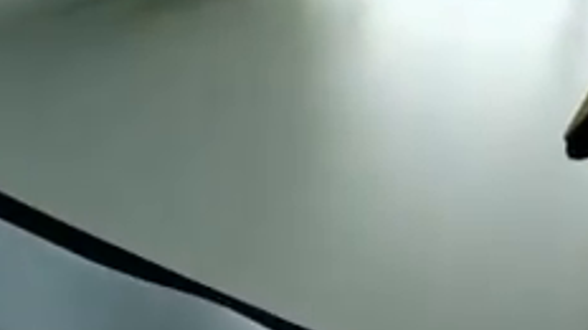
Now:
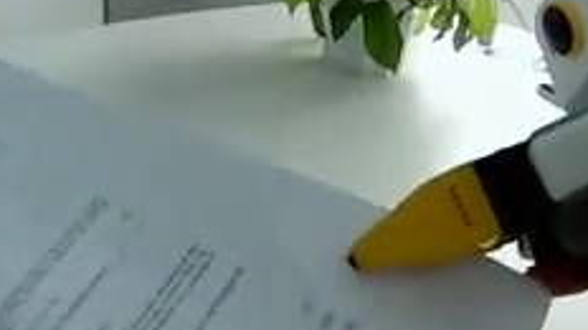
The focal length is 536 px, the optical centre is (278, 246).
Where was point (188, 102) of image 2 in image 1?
[6, 44]
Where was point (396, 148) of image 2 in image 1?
[254, 44]
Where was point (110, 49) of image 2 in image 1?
out of view
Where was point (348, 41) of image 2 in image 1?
out of view
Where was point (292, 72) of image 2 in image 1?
out of view
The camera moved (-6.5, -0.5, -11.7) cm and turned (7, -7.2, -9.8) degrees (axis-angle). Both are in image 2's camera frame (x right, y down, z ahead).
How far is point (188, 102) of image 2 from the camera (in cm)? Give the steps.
In image 1: (6, 44)
Lens distortion: too large to triangulate
Depth by eye ≈ 60.2 cm
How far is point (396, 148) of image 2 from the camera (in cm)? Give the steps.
In image 1: (254, 44)
Lens distortion: too large to triangulate
Depth by eye ≈ 52.6 cm
